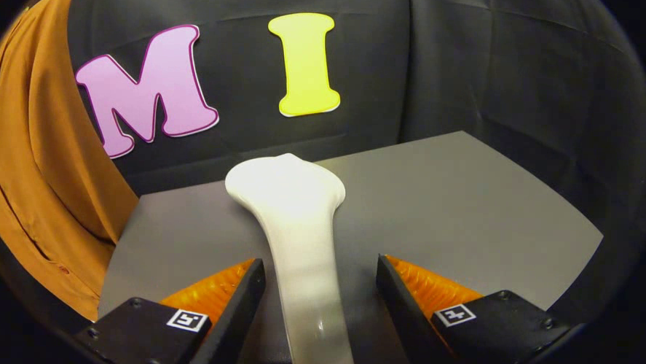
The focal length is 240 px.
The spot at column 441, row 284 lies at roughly 10.3 centimeters from the camera.
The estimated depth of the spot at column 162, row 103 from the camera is 45.8 centimeters.
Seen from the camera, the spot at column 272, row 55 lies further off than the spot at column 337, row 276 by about 34.0 centimeters.
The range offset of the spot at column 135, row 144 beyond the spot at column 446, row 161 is 21.4 centimeters.
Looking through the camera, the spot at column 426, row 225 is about 20.0 centimeters away.
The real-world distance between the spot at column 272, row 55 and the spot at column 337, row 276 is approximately 57.7 centimeters.
